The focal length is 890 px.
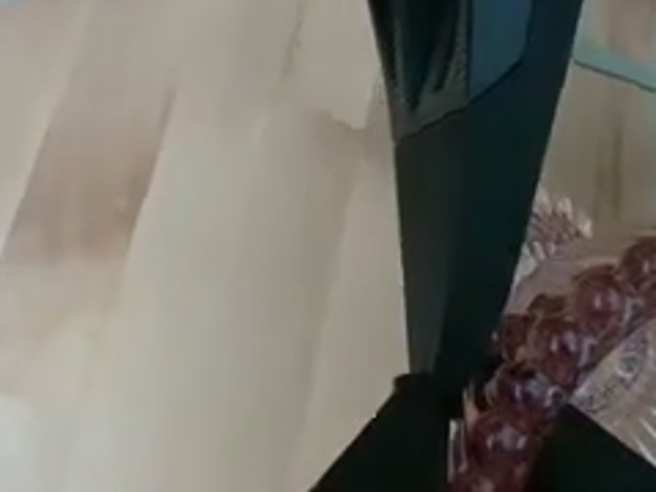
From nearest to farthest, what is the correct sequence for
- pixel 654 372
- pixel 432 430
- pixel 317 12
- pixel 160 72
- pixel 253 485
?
pixel 432 430, pixel 654 372, pixel 253 485, pixel 160 72, pixel 317 12

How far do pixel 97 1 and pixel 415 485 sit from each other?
0.378 metres

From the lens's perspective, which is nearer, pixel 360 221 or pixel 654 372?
pixel 654 372

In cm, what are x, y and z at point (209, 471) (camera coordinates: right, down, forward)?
(-4.8, 9.3, 36.8)

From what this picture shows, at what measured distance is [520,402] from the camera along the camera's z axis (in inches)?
3.43

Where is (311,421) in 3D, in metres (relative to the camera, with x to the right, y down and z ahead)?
(-0.007, 0.077, 0.391)

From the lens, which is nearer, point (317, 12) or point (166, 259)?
point (166, 259)

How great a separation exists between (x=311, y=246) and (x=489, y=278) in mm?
319

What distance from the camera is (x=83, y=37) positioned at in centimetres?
40.4

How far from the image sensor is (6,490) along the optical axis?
1.112 feet

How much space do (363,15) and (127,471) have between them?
257mm

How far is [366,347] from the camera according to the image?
0.411m

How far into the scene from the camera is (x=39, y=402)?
352 mm

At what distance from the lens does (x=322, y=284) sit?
41.2 centimetres

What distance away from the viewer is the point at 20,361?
0.354 m

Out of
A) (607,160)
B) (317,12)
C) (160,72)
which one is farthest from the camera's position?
(607,160)

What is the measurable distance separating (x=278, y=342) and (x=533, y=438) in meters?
0.314

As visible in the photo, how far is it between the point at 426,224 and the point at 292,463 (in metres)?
0.297

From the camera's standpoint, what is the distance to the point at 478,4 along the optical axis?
0.310 feet

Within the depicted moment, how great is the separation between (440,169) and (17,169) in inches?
12.22

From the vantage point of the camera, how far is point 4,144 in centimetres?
37.7

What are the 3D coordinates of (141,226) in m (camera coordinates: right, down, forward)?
(-0.079, -0.008, 0.388)

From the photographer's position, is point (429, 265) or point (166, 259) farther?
point (166, 259)
